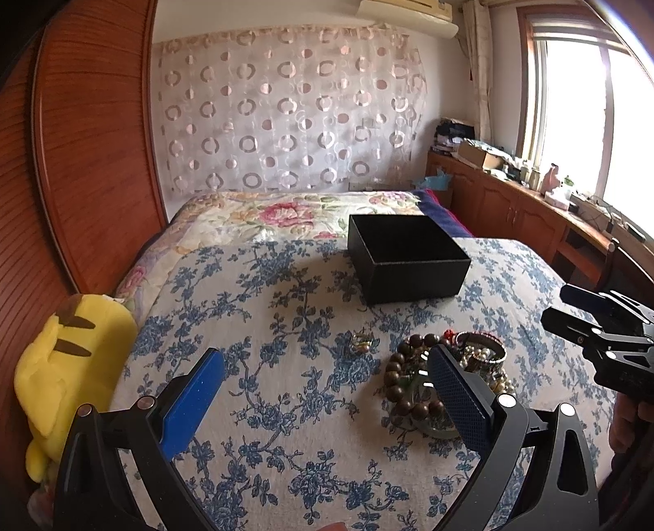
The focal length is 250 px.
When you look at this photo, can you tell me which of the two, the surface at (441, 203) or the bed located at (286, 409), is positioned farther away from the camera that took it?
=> Between the surface at (441, 203) and the bed located at (286, 409), the greater distance from the camera belongs to the surface at (441, 203).
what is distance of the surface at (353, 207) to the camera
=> The surface at (353, 207) appears at a camera distance of 1.30 m.
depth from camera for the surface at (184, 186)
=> Relative to the camera, the surface at (184, 186) sits at a depth of 1.89 m.
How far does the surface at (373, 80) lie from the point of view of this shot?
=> Measured from the camera, the surface at (373, 80) is 1.66 m away.
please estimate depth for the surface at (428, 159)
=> The distance from the camera to the surface at (428, 159) is 2.10 m.
